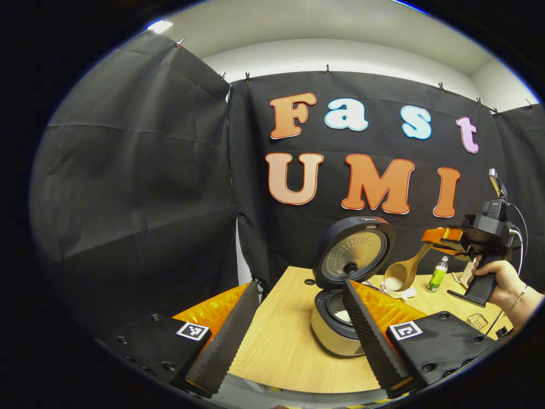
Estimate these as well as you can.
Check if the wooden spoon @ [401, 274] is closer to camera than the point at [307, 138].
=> yes
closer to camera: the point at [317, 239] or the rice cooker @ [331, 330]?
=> the rice cooker @ [331, 330]
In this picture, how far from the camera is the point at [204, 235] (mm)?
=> 835 millimetres
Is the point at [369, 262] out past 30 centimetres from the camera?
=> yes
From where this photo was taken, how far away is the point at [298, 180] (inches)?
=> 36.6 inches
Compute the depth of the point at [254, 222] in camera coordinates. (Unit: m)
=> 1.110 metres
